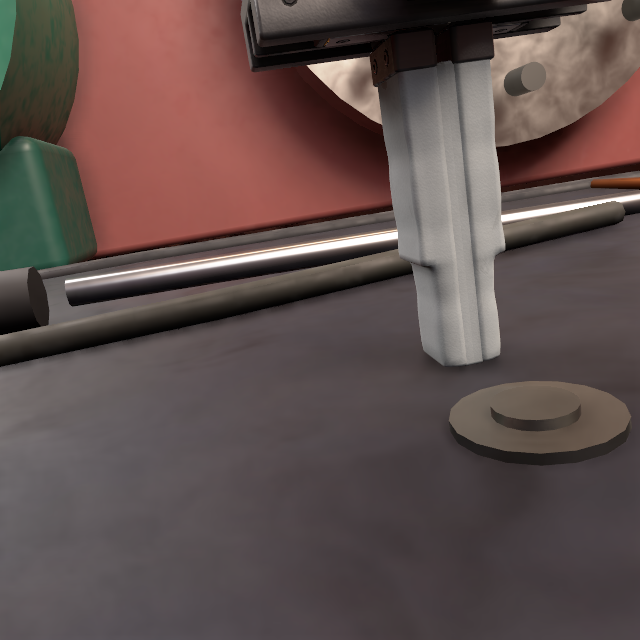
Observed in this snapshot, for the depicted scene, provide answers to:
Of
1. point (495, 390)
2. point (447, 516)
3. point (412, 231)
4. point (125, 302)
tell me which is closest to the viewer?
point (447, 516)

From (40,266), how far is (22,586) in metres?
1.032

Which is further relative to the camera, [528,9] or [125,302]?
[125,302]

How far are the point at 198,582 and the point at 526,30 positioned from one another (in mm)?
202

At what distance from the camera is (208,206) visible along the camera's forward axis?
1.342 m

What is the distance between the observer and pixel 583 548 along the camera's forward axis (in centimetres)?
10.3

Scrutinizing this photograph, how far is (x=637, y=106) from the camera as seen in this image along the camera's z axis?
1.473 m

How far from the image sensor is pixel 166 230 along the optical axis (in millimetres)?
1337

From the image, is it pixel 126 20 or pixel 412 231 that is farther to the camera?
pixel 126 20

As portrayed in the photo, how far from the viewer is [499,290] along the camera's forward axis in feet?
0.976

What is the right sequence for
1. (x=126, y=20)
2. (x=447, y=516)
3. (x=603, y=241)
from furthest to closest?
(x=126, y=20)
(x=603, y=241)
(x=447, y=516)

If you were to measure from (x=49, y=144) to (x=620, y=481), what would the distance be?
1.214 m

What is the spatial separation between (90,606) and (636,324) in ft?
0.648

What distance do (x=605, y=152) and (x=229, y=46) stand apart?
0.966 m

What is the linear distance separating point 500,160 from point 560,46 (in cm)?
28.3

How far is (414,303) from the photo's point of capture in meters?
0.299

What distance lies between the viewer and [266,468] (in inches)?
5.94

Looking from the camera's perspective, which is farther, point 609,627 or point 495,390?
point 495,390

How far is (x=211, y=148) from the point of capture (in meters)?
1.317

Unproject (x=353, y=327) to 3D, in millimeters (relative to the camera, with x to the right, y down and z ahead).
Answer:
(16, 4, 273)

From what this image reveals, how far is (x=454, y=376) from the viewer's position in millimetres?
192

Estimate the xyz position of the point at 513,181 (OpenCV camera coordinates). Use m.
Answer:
(0.485, -0.347, 1.459)

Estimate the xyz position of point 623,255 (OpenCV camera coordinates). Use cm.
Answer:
(17.3, -3.7, 33.1)
